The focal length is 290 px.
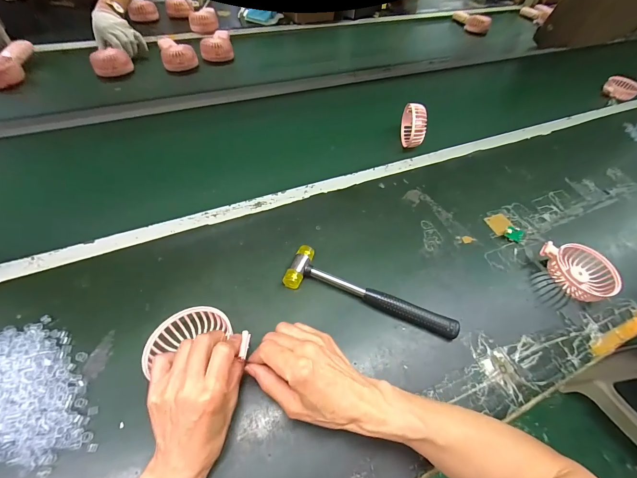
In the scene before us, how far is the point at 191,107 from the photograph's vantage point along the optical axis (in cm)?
75.6

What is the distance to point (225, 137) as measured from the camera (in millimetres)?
795

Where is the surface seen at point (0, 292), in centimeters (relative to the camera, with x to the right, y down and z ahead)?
(-40.4, 6.7, 38.7)

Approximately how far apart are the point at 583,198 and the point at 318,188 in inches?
20.53

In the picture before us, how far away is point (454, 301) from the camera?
42.8 centimetres

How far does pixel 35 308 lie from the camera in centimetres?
37.4

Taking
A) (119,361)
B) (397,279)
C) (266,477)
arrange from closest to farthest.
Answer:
(266,477) → (119,361) → (397,279)

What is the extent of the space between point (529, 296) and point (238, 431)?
439 mm

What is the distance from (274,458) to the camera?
30.6 centimetres

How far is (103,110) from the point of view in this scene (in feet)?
2.276

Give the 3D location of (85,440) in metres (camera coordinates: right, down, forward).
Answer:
(-0.233, 0.202, 0.304)

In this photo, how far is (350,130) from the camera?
838 millimetres

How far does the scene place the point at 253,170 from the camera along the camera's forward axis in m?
0.836

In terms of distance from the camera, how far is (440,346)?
383 mm

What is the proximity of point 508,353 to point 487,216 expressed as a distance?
0.243 metres

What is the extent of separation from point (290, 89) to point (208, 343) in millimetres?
745

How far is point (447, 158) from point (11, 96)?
1109 mm

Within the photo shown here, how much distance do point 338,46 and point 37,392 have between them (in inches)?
54.17

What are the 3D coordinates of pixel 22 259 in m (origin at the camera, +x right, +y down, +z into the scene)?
(-0.407, 0.029, 0.419)

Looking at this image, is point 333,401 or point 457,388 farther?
point 457,388

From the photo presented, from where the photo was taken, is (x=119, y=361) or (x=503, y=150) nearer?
(x=119, y=361)

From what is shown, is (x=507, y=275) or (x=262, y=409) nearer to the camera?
(x=262, y=409)

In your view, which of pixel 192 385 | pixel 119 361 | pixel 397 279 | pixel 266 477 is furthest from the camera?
pixel 397 279
